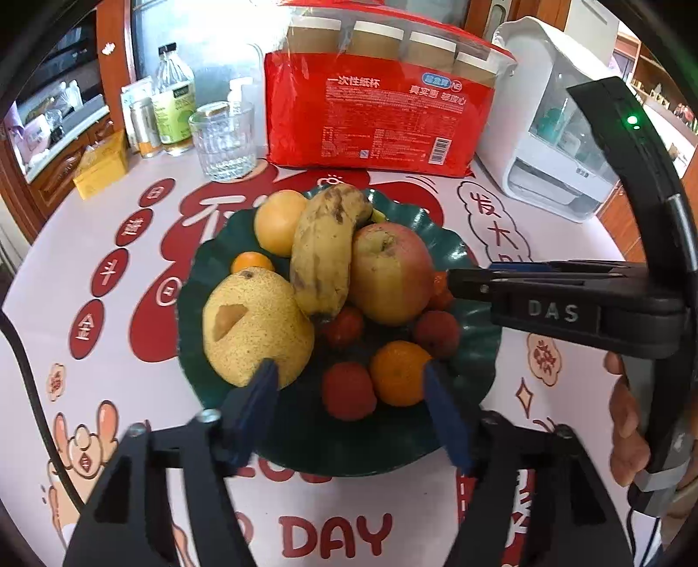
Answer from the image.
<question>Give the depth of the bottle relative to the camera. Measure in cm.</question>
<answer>25.8</answer>
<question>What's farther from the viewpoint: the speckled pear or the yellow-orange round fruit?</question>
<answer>yellow-orange round fruit</answer>
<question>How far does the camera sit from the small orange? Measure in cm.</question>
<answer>14.4</answer>
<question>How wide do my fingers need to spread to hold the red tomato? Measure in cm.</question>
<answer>2.9</answer>
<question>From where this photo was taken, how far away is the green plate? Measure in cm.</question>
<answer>21.8</answer>
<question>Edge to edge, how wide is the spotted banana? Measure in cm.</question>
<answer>3.4</answer>
